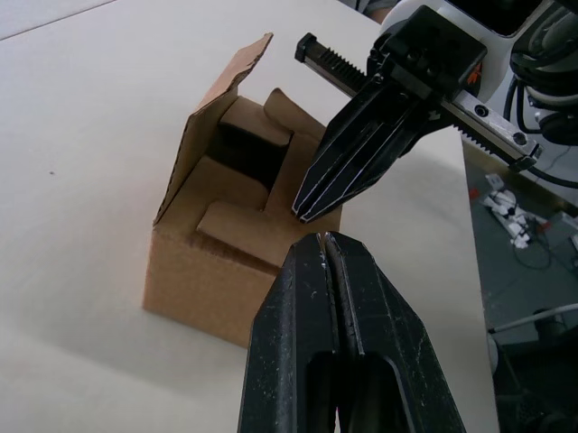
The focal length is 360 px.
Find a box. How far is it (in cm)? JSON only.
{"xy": [226, 229], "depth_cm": 12.4}
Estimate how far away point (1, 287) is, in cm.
13.6
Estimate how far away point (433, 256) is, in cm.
24.6
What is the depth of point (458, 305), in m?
0.224
